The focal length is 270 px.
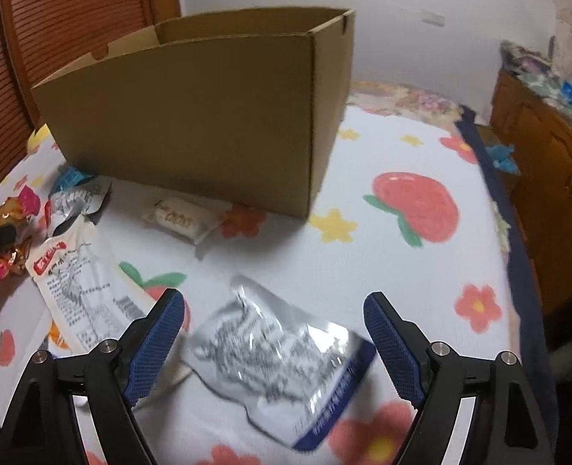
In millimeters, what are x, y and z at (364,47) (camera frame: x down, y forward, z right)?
(-1318, 1500, 583)

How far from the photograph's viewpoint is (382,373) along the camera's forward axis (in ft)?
0.39

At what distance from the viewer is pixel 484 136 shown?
131.0cm

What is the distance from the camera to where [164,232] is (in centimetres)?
18.0

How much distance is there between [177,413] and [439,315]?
0.16 m

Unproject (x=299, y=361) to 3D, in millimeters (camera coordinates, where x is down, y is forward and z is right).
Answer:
(62, 115, 7)

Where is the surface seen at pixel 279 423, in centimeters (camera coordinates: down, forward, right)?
(9.3, 10.4, -0.2)

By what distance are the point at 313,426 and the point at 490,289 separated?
0.466 feet

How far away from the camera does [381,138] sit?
0.25 metres

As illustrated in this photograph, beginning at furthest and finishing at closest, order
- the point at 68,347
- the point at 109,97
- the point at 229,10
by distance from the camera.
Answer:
the point at 229,10 → the point at 109,97 → the point at 68,347

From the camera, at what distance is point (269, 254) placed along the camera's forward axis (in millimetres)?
168

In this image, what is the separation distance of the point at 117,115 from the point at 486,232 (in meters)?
0.30

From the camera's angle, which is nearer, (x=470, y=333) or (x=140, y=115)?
(x=470, y=333)

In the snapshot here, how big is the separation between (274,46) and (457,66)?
2.10 meters

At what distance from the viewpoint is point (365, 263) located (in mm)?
161

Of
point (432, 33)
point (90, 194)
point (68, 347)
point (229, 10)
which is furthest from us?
point (432, 33)

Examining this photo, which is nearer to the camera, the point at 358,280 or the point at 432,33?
the point at 358,280

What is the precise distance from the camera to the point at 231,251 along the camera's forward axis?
170mm

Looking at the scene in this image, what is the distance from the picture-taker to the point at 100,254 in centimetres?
16.4

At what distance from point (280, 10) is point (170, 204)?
10.81 inches

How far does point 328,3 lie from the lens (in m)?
1.30

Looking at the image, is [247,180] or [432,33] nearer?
[247,180]

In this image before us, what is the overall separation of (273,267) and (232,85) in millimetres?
107
